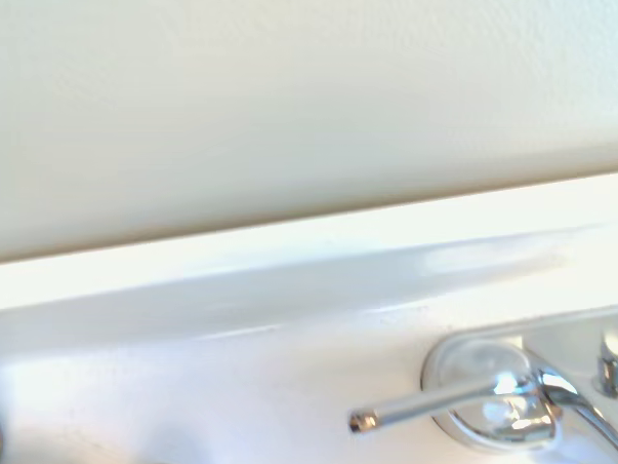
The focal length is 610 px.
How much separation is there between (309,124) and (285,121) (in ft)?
0.038

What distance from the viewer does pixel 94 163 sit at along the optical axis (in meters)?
0.288

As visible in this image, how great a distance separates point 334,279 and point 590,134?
15.7 cm

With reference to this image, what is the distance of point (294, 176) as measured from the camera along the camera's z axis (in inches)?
12.35

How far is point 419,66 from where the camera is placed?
10.85 inches

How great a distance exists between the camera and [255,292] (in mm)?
306

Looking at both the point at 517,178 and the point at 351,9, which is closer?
the point at 351,9

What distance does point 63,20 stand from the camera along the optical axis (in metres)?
0.236

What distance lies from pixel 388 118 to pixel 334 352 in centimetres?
12.4

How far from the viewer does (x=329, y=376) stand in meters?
0.318

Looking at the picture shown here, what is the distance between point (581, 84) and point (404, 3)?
0.107 m

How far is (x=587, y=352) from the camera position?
1.050 feet

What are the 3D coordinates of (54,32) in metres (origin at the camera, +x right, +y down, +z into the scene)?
(-0.097, -0.076, 0.240)

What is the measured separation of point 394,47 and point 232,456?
0.669 feet

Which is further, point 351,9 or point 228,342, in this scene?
point 228,342

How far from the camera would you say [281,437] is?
0.303m

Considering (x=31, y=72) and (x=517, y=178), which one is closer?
(x=31, y=72)

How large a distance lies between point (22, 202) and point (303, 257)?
0.137m

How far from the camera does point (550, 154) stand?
332 millimetres

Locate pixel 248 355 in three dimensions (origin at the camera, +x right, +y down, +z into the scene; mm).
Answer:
(-32, 65, 323)

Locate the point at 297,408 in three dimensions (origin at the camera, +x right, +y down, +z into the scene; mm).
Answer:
(-6, 88, 310)
